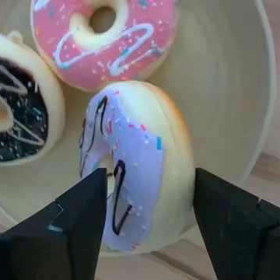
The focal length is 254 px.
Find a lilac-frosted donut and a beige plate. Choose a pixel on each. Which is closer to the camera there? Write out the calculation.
Lilac-frosted donut: pixel (135, 162), depth ≈ 8.9 cm
Beige plate: pixel (248, 92), depth ≈ 13.3 cm
Comparison: 8.9 < 13.3
Closer to the camera: lilac-frosted donut
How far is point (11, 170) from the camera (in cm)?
17.8
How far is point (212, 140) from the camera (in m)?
0.147
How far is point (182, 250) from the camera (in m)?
0.165
